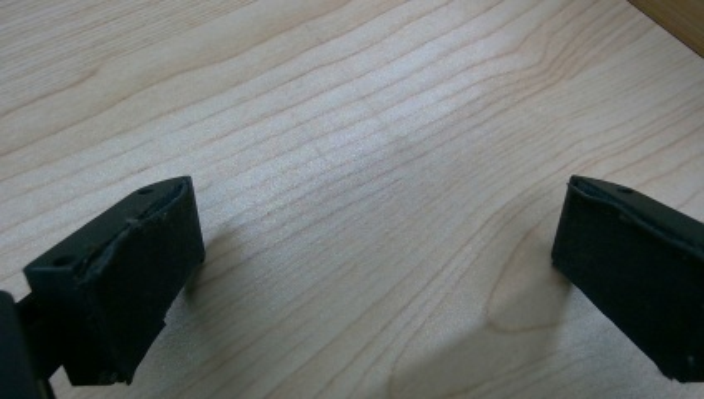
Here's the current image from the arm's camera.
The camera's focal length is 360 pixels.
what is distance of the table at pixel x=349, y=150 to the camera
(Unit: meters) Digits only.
0.107
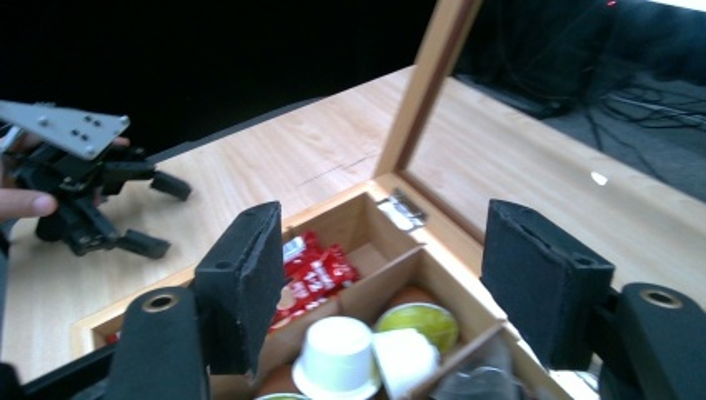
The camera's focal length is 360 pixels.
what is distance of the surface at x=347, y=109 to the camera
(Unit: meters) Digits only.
0.521
